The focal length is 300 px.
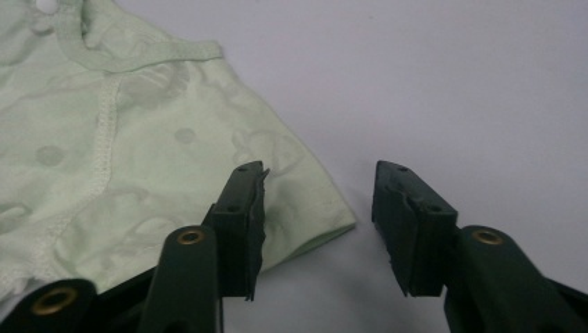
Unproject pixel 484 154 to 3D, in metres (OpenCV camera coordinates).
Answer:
(0.078, -0.005, 0.122)

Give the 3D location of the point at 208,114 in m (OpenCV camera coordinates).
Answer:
(-0.039, -0.024, 0.138)

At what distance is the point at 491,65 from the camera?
144 mm

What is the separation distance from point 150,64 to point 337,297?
0.478 feet

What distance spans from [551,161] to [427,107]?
0.168 ft

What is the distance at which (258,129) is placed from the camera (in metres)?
0.124

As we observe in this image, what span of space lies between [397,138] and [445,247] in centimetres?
6.9

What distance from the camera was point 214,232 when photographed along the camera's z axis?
70mm

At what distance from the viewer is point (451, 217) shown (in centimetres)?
6.5

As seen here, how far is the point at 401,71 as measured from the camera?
145 mm

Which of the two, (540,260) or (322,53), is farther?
(322,53)

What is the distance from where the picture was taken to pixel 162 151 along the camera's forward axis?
13.1 centimetres

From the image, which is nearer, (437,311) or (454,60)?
(437,311)

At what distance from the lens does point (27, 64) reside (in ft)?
0.531

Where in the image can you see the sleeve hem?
(305, 214)

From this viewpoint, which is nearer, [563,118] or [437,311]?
[437,311]

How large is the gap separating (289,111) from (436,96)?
6.8 centimetres

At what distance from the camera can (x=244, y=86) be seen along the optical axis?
138mm
